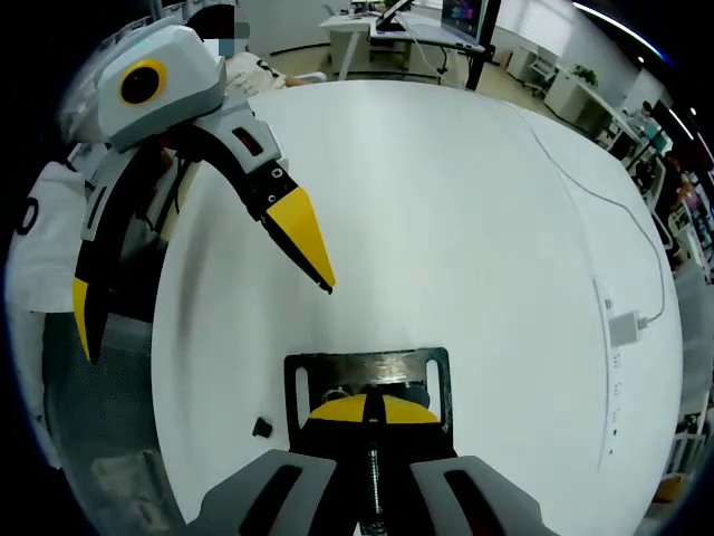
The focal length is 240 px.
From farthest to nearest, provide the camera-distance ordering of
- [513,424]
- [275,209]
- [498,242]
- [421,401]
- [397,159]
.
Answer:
[397,159]
[498,242]
[513,424]
[421,401]
[275,209]

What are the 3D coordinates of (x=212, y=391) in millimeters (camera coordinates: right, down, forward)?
(-148, 100, 172)

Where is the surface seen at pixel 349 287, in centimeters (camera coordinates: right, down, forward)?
(-1.7, 0.2, 20.8)

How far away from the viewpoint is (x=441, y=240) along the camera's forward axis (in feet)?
0.74

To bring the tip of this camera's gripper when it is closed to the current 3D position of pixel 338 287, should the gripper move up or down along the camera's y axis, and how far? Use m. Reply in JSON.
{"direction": "up", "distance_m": 0.060}

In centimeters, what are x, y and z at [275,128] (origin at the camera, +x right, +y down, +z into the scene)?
(-14.5, -24.2, 28.8)

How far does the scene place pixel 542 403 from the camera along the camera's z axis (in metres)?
0.17

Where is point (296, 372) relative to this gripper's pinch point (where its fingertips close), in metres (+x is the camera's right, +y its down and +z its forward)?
(-0.064, 0.010, 0.055)

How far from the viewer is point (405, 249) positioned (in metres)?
0.22

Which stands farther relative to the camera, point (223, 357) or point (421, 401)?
point (223, 357)

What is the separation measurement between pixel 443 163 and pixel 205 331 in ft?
1.09

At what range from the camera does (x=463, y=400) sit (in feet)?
0.58

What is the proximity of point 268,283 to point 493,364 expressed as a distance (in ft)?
0.73

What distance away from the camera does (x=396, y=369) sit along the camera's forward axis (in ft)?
0.48

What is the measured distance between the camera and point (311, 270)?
105mm

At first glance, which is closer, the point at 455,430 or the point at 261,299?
the point at 455,430

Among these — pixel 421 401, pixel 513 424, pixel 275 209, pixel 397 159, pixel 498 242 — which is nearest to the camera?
pixel 275 209

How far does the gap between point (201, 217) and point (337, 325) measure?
0.22 meters

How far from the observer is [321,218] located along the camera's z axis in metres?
0.23

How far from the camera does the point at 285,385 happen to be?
0.575 feet

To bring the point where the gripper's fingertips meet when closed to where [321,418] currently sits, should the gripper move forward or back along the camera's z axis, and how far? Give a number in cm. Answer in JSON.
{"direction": "back", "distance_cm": 4.4}

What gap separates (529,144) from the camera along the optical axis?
30.2cm

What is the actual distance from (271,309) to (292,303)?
0.069 feet

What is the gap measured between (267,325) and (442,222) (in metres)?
0.20

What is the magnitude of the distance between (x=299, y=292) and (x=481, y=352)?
173 mm

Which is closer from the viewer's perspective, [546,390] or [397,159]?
[546,390]

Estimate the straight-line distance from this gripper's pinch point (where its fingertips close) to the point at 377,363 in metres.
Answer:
0.02
